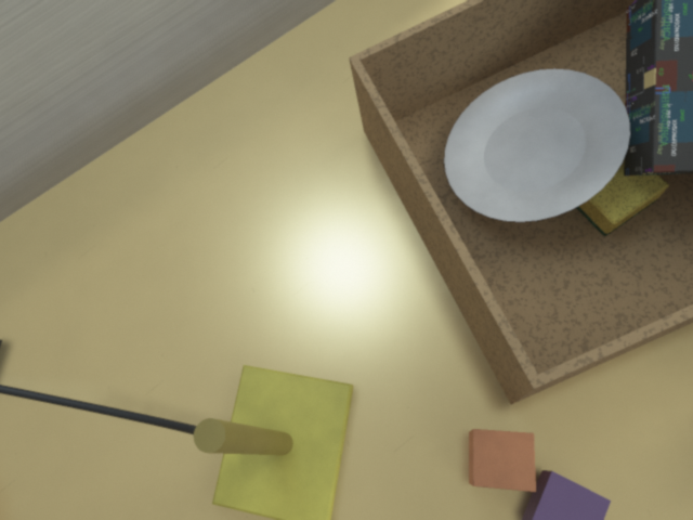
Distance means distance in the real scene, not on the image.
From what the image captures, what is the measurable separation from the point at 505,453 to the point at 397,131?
0.257 meters

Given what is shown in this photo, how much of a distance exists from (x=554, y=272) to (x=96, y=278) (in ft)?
1.468

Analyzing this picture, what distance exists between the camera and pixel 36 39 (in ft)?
1.930

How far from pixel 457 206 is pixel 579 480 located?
25.5 cm

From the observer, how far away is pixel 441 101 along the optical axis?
0.606 meters

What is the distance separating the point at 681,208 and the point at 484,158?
175 millimetres

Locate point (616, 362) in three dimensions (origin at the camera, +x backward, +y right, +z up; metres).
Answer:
(-0.509, 0.225, -0.086)

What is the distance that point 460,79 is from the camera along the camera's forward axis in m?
0.589

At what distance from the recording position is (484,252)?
1.805 feet

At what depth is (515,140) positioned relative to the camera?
55.2 centimetres

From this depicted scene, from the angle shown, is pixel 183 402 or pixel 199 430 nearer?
pixel 199 430

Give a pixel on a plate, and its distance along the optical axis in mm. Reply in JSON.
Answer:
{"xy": [537, 145], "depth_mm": 540}

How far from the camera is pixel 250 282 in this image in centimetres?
57.5

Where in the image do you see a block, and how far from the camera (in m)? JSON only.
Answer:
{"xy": [501, 459], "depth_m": 0.442}

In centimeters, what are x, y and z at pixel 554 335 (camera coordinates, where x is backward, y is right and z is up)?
(-51.9, 17.8, -6.5)

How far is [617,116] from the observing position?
507 mm

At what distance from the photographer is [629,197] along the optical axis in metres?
0.516
